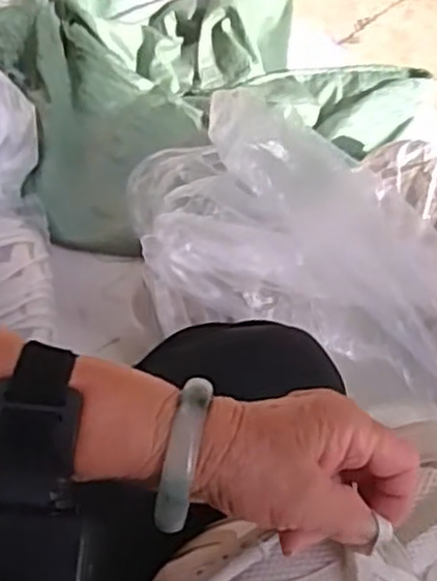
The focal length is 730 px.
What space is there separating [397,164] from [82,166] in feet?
1.51

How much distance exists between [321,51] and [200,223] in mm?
605

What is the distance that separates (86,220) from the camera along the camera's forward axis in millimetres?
1055

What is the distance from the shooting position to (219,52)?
121.1 centimetres

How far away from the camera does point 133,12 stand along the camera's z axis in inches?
51.30

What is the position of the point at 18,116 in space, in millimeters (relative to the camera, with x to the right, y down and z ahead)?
(-260, -229, 1002)

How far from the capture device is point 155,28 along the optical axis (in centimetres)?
128.5

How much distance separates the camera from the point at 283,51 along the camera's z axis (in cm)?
128.6

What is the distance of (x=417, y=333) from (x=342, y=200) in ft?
0.61

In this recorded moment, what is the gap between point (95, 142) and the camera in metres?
1.14

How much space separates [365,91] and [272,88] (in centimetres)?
14.6

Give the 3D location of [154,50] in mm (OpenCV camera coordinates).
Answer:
(-101, -397, 1242)

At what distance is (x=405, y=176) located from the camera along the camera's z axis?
0.92m

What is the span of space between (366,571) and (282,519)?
91 mm

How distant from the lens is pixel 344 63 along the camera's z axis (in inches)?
48.67

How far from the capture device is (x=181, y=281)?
2.565ft

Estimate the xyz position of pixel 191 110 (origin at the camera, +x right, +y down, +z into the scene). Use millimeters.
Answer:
(-39, -280, 1159)
